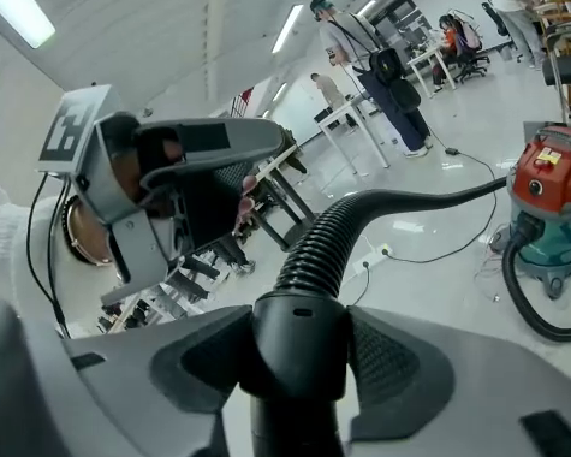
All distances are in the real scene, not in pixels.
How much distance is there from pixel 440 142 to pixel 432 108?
55.87 inches

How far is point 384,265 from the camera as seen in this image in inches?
36.16

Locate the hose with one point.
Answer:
(391, 211)

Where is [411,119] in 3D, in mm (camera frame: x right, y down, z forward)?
(1123, -964, 1253)

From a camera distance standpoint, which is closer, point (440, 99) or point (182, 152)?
point (182, 152)

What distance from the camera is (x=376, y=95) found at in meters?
1.24

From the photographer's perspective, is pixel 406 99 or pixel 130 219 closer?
pixel 130 219

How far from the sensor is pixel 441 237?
2.493ft

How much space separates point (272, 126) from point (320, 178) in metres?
3.09

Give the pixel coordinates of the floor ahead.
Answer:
[463,291]

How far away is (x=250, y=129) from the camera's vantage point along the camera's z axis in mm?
117

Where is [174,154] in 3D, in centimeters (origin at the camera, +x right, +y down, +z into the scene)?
(-7.1, -4.6, 10.1)

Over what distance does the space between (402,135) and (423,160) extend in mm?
309

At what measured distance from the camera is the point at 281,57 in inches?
148.11

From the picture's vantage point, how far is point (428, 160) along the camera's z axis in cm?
126.6

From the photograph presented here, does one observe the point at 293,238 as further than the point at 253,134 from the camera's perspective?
Yes

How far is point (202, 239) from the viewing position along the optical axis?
0.15 m

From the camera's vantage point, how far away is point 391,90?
1113 millimetres

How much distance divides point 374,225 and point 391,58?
1364 millimetres
